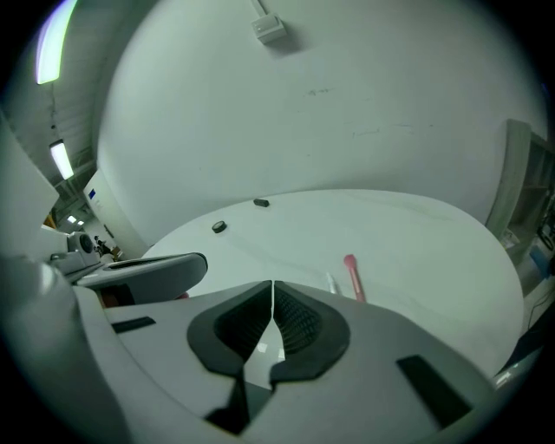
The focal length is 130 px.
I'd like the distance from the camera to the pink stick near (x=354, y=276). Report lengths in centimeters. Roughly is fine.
17
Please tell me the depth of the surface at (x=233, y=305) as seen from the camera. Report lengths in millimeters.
66
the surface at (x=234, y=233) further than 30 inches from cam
nope
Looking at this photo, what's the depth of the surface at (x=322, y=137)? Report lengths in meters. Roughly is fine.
0.37
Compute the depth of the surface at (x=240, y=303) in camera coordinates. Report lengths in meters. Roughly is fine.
0.07
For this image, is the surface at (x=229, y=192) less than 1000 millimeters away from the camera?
yep
